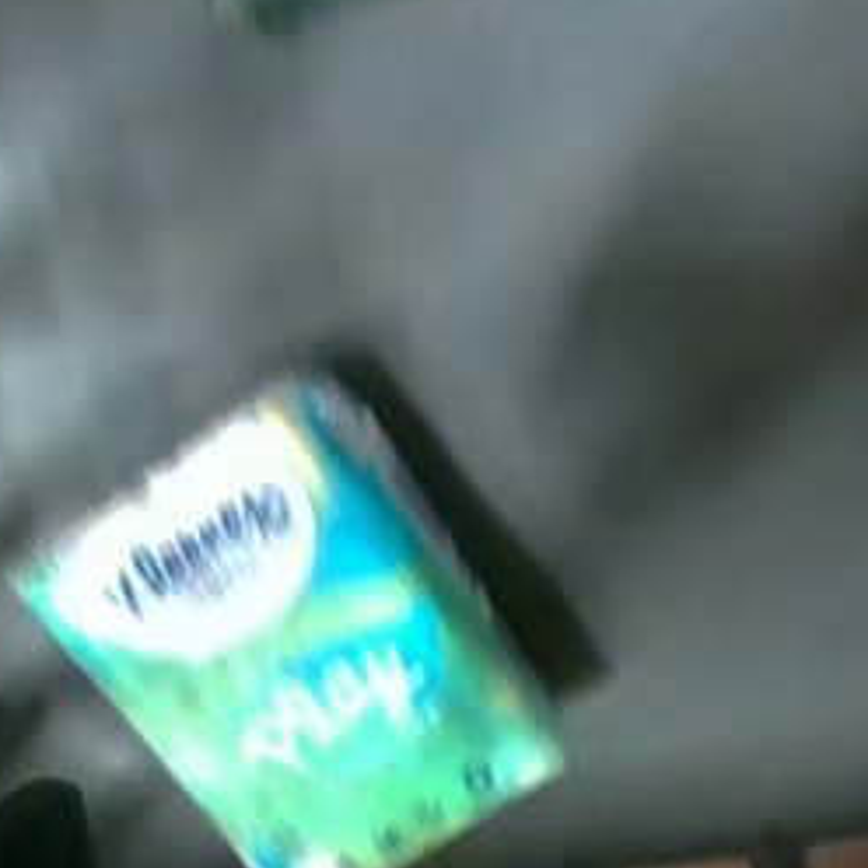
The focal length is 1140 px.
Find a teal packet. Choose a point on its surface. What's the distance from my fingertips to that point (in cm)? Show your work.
Where the fingertips would meet: at (559, 845), depth ≈ 9.5 cm
Teal packet: at (257, 596), depth ≈ 16.6 cm
Ahead = object depth - fingertip depth = 16.6 - 9.5 = 7.1 cm
Right of the fingertips ≈ -4.5 cm
Down from the fingertips ≈ -1.1 cm
Straight-line distance = √(ahead² + right² + down²) = √(7.1² + (-4.5)² + (-1.1)²) = 8.5 cm
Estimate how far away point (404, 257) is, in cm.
17.9
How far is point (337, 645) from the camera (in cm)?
16.9
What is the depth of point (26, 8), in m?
0.165
